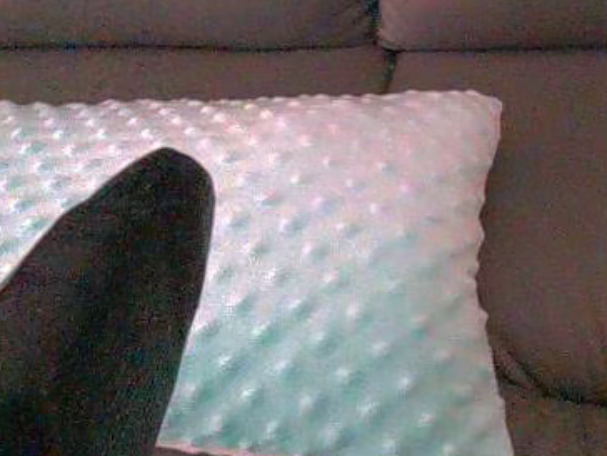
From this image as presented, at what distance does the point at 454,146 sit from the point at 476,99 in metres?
0.06

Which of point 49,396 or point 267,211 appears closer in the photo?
point 49,396

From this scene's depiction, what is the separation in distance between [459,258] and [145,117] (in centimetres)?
21.4

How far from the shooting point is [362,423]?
0.31m

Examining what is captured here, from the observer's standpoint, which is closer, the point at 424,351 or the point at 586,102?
the point at 424,351

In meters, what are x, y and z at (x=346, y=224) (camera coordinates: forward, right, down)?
(0.338, 0.022, -0.002)

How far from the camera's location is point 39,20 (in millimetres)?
652

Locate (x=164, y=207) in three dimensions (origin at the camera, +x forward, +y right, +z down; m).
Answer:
(0.085, -0.017, -0.003)

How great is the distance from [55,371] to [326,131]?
1.088 feet

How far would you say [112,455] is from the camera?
0.243 ft

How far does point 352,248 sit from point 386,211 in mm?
28

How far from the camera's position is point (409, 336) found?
1.031ft

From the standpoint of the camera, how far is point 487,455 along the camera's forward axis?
0.31 meters

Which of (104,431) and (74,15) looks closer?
(104,431)

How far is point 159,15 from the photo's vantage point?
62.1 cm

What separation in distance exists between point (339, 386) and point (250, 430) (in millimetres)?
48

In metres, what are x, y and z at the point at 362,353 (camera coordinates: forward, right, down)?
(0.313, 0.028, 0.057)

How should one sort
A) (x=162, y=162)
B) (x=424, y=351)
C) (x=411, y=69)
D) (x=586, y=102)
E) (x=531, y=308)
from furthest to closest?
1. (x=411, y=69)
2. (x=586, y=102)
3. (x=531, y=308)
4. (x=424, y=351)
5. (x=162, y=162)

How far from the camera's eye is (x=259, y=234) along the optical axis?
34.3cm

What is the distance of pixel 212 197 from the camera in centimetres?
10.3

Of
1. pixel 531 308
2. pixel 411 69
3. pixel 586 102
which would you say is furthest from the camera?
pixel 411 69

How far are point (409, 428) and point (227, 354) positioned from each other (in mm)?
90

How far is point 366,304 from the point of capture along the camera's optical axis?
12.52 inches
